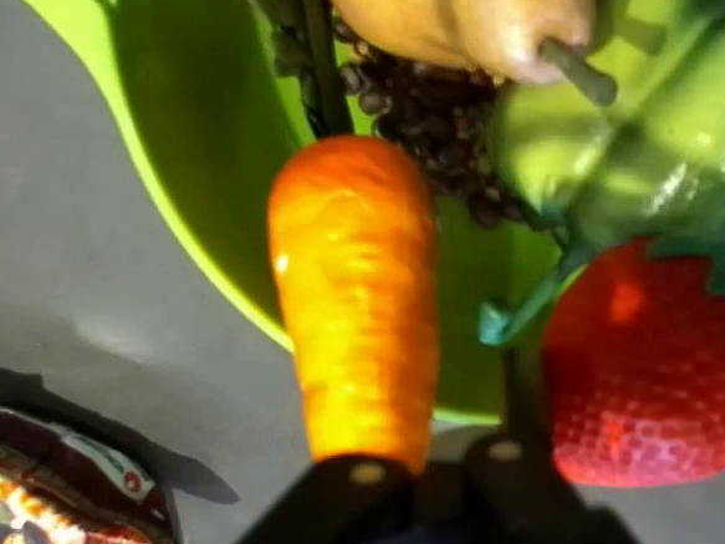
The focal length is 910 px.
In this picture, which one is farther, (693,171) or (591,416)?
(693,171)

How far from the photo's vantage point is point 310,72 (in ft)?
0.88

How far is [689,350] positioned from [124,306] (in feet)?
0.77

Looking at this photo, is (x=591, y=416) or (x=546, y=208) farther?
(x=546, y=208)

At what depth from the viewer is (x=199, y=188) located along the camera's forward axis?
228 millimetres

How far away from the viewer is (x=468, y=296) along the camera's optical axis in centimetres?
26.6

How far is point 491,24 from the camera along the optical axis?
183 mm

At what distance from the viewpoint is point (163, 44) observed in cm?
22.4

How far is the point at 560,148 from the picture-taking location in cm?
19.7

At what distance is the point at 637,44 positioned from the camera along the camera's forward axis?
18.8 centimetres

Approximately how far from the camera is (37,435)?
13.32 inches

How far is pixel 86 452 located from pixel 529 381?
0.772 ft

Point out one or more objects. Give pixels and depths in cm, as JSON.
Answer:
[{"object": "carrot", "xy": [357, 290], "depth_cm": 18.7}, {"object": "green bowl", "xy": [170, 28], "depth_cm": 22.7}, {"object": "big red strawberry", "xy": [662, 415], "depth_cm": 14.3}]

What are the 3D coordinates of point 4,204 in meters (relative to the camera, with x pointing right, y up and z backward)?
(-0.118, 0.022, -0.330)

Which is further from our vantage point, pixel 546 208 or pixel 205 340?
pixel 205 340

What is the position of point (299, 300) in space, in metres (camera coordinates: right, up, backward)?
(-0.013, -0.006, -0.194)

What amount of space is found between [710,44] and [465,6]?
51mm

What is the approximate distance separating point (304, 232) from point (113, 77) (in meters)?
0.06
